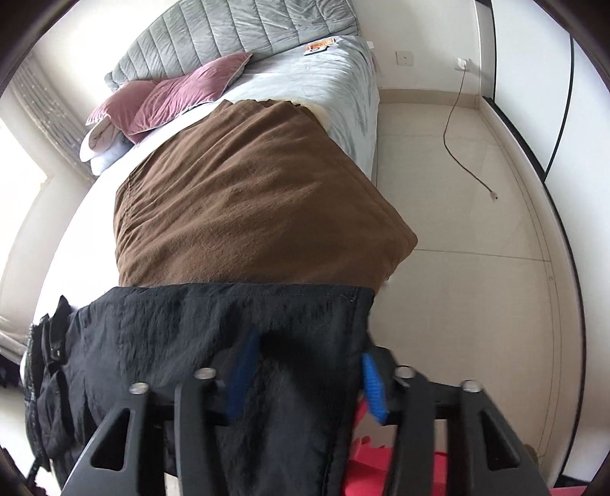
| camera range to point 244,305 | 13 centimeters |
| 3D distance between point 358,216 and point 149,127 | 126 centimeters |
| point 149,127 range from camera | 85 centimeters |
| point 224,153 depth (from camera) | 28 centimeters |
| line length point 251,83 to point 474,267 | 93 centimeters |
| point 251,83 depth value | 63 centimeters |
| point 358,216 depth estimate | 22 centimeters |
